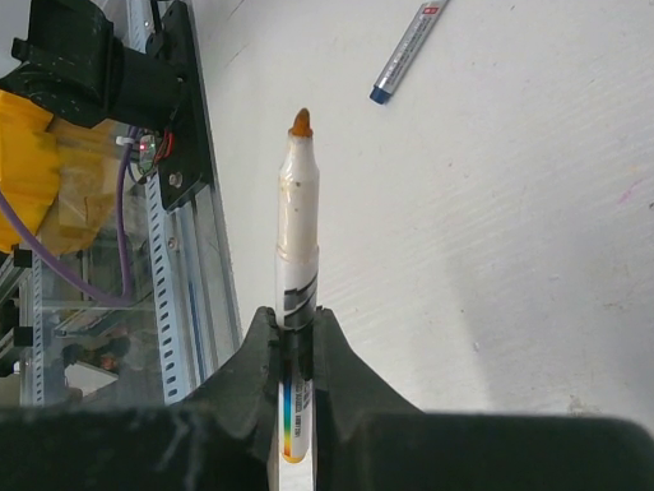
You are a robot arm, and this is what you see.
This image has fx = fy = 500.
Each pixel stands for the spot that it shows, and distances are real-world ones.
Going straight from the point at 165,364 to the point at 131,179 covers 203 millimeters.
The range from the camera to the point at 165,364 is 424 millimeters.
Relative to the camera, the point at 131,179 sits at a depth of 511 millimeters.
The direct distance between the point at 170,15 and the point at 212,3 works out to 67 millimeters.
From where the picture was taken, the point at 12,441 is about 32 millimeters away.
